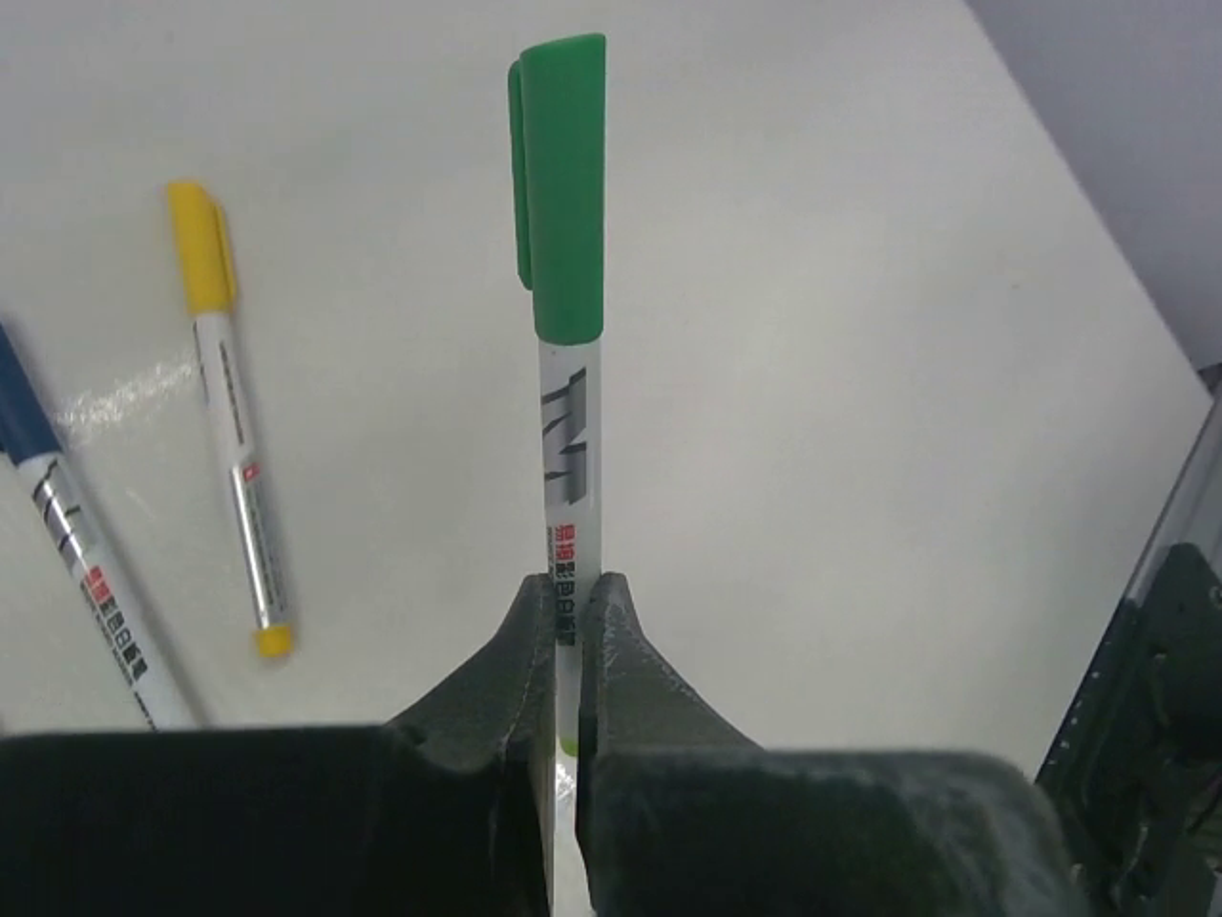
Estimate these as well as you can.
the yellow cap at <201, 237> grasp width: 1.4 centimetres
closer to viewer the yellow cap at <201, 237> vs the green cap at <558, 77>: the green cap
